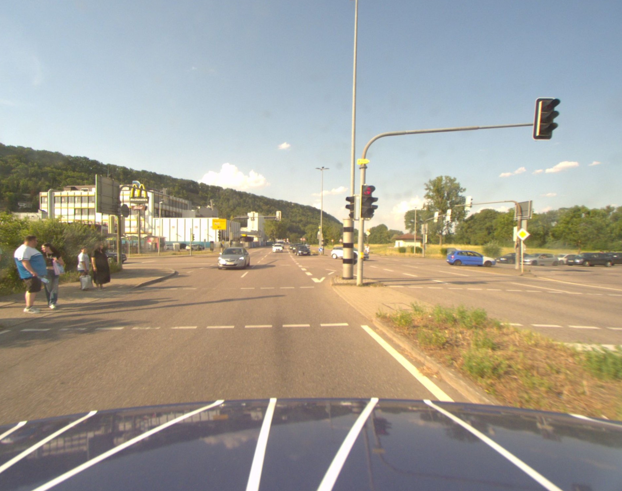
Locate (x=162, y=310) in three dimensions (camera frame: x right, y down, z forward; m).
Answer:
(-3.94, 1.71, 7.43)

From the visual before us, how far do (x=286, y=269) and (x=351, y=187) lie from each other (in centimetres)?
890

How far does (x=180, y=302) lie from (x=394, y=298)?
20.8 feet

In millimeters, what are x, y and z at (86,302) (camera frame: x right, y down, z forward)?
(-6753, 1694, 8157)

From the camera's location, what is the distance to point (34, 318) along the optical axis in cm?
609

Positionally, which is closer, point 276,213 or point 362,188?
point 362,188

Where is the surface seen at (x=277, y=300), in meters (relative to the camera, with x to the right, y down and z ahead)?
(-1.08, 1.66, 8.89)

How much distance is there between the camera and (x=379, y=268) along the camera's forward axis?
21.3m

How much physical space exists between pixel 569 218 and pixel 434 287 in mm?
57811

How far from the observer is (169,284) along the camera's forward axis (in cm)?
1211

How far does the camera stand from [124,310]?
744 centimetres

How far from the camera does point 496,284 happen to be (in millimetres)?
14647

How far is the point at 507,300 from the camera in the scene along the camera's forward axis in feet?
33.0

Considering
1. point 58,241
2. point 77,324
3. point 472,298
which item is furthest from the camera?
point 58,241

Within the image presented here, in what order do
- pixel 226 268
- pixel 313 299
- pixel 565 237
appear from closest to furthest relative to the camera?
1. pixel 313 299
2. pixel 226 268
3. pixel 565 237

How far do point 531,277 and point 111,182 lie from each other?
25839 millimetres

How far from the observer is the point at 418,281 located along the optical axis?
47.6ft

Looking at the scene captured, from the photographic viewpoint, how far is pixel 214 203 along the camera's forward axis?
3089 cm

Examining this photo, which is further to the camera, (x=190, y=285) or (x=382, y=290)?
(x=190, y=285)

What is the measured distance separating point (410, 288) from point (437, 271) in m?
10.6

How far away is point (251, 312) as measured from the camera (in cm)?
730

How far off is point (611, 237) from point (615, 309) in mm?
58085

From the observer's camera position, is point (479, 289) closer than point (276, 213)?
Yes
